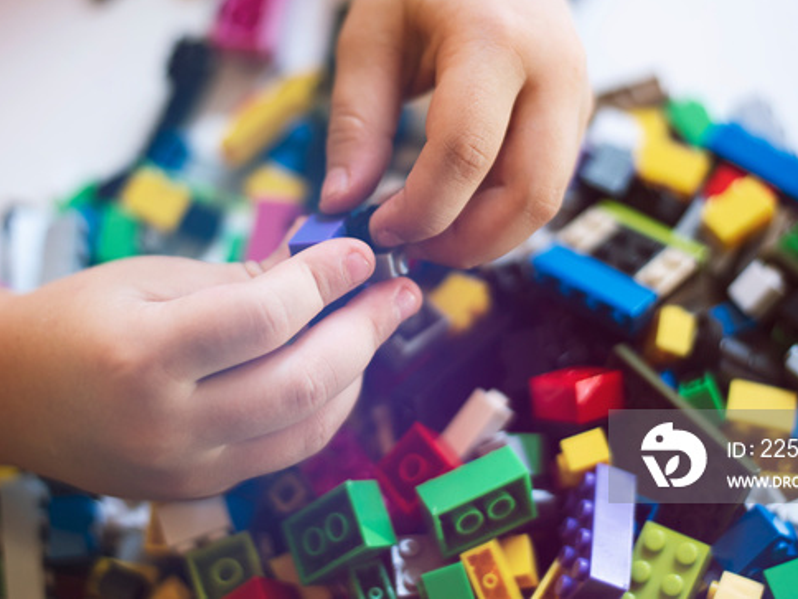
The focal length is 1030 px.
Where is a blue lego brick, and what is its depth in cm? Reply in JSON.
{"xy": [765, 157], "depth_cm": 24.8}
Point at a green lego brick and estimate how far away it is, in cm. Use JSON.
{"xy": [478, 500], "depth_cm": 20.4}
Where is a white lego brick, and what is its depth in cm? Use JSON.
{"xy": [192, 522], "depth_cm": 21.6}
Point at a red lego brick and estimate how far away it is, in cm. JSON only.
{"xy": [254, 4], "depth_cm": 30.3}
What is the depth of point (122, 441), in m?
0.194
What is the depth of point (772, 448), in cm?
21.6
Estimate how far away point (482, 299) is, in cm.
23.5
